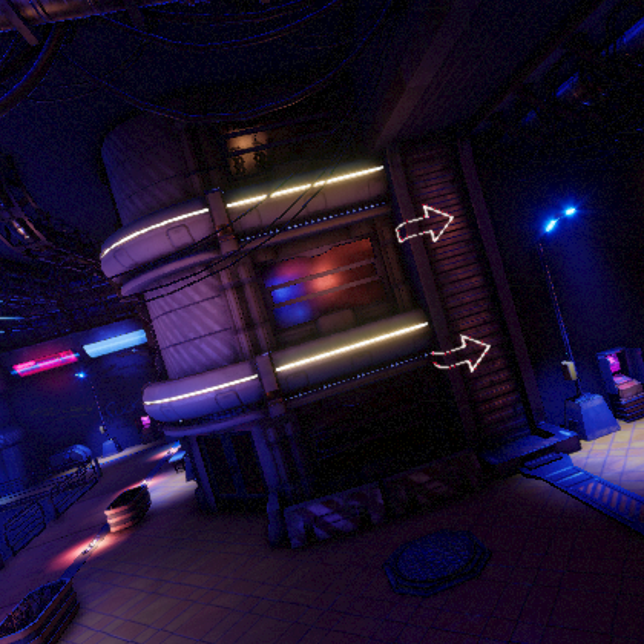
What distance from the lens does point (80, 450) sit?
35.0 meters

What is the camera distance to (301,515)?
12.3m

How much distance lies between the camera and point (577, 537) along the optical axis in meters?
8.92

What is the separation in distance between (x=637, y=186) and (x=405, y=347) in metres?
9.05

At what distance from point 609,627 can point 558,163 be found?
11025 millimetres

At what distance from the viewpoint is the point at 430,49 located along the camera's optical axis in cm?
839

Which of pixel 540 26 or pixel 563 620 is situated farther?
pixel 540 26

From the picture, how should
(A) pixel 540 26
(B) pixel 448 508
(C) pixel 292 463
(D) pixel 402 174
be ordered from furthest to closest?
(C) pixel 292 463 > (D) pixel 402 174 > (B) pixel 448 508 > (A) pixel 540 26

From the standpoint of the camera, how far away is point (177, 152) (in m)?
14.4

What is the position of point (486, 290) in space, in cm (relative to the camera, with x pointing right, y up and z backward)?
(487, 93, -1405)

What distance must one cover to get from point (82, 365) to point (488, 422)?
31.1 metres

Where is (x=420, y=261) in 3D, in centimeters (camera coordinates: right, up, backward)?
(283, 172, -1365)

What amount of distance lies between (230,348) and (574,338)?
10360 mm

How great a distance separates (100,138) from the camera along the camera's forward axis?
16.1 m

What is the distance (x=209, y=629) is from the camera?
996 centimetres

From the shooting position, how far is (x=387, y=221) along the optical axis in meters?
14.7

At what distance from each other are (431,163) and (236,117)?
23.9 ft

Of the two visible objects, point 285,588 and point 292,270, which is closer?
point 285,588

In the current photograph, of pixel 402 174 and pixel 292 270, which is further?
pixel 292 270

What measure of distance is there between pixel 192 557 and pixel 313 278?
333 inches

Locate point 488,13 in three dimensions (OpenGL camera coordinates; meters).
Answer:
(2.73, 5.04, -7.76)

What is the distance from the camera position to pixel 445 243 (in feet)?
45.8

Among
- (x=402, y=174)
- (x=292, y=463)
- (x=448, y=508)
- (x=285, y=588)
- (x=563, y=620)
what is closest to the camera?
(x=563, y=620)
